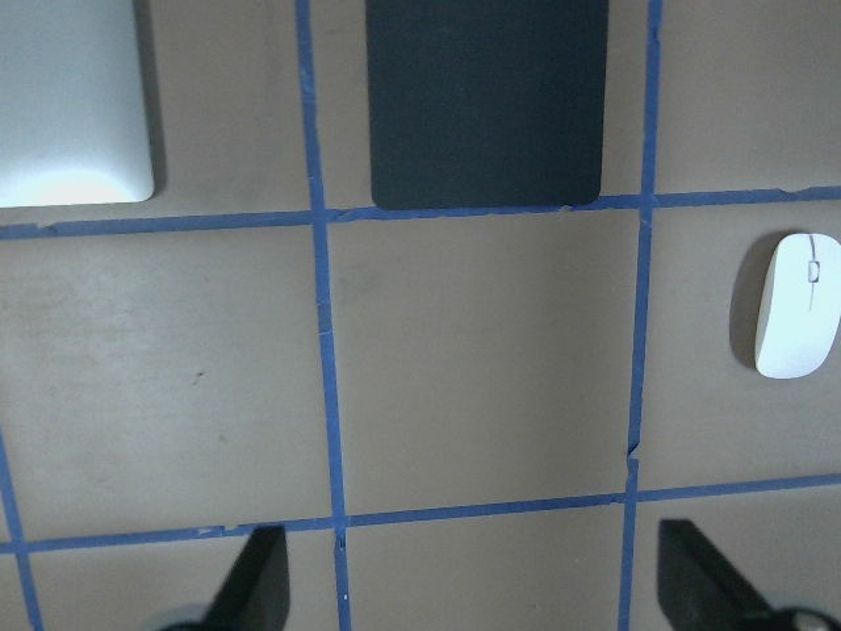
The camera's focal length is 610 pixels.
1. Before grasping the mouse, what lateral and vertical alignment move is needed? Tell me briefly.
Correction is 10 inches right and 2 inches up.
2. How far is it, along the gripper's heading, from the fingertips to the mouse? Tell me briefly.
About 12 inches.
